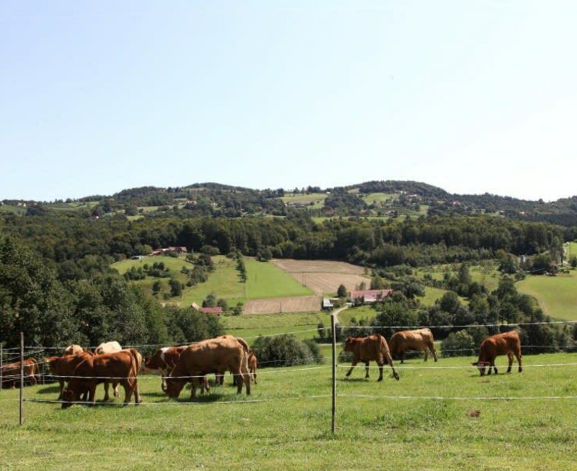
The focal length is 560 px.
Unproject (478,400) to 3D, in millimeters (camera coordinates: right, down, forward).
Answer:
(5531, 4816, 16469)

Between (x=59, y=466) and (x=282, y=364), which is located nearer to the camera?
(x=59, y=466)

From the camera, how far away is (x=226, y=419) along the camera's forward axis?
16.2 meters

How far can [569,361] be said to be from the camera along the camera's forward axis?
89.2 ft

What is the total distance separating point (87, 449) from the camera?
46.1 feet

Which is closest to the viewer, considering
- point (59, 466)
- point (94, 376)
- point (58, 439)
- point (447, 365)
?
point (59, 466)

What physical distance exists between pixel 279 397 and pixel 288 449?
711 cm

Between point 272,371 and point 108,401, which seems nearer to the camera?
point 108,401

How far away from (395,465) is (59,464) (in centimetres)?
738

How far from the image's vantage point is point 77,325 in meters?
49.5

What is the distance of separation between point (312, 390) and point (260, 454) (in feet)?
27.2

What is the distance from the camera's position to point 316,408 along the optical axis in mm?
16844

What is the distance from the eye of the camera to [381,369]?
22.7 m

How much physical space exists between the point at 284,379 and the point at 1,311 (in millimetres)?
24442

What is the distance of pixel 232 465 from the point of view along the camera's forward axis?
11.8 m

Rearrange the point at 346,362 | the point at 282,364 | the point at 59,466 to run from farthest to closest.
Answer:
the point at 282,364 > the point at 346,362 > the point at 59,466

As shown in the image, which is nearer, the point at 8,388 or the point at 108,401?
the point at 108,401

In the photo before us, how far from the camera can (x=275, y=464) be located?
11.7 metres

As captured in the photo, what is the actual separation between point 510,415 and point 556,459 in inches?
133

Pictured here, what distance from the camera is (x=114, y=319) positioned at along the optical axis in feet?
193

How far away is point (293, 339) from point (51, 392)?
34.0 metres

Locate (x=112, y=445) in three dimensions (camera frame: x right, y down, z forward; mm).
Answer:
(-4454, 5317, 14273)

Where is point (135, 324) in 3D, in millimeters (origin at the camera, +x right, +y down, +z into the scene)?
(-16168, 9366, 59625)
